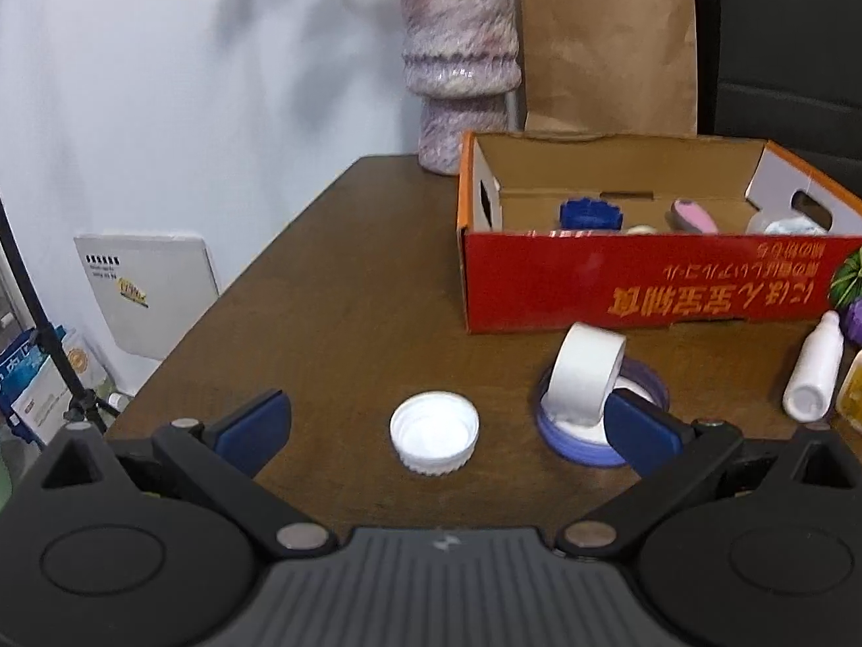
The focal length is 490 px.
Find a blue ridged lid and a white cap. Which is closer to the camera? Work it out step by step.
Blue ridged lid: at (590, 213), depth ~ 40.3 cm
White cap: at (433, 432), depth ~ 21.8 cm
Comparison: 21.8 < 40.3
Answer: white cap
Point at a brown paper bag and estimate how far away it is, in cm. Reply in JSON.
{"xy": [610, 43], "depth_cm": 49.3}
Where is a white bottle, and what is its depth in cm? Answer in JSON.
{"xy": [815, 376], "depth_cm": 20.7}
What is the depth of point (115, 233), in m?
0.867
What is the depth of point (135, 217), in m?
0.841
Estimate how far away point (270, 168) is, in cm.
73.3
